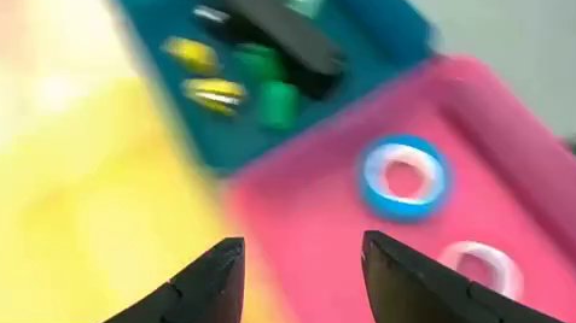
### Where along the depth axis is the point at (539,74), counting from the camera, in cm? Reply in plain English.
The camera is separated from the point at (539,74) by 32.9 cm.

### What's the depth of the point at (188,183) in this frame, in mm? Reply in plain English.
The point at (188,183) is at a depth of 319 mm.

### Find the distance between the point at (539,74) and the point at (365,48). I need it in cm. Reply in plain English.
Straight-line distance, the point at (539,74) to the point at (365,48): 14.0 cm.

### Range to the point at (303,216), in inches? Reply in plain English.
From where the picture was taken, the point at (303,216) is about 11.8 in away.

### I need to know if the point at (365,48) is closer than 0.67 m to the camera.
yes

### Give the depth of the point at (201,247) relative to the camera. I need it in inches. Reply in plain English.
The z-distance from the camera to the point at (201,247) is 11.7 in.

